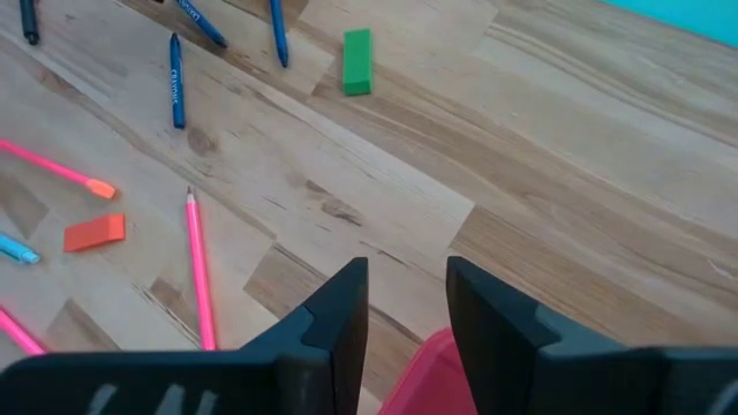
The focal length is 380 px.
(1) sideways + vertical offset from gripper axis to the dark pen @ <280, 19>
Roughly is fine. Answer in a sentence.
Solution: Go 87mm to the left and 92mm up.
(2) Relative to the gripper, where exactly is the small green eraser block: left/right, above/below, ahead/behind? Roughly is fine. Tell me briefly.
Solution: 25mm to the left, 76mm up and 204mm forward from the fingertips.
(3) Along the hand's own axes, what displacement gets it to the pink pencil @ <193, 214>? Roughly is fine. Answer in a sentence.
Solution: In the gripper frame, the offset from the fingertips to the pink pencil @ <193, 214> is 145mm to the left, 45mm down and 158mm forward.
